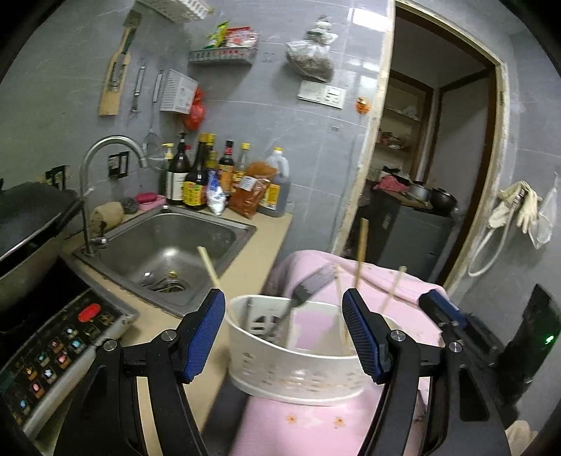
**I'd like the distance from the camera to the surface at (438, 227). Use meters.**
1.147 m, roughly.

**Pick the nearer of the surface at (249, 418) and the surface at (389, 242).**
That's the surface at (249, 418).

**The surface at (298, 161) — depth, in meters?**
0.800 m from the camera.

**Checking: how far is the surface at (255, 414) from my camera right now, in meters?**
Maybe 0.195 m.

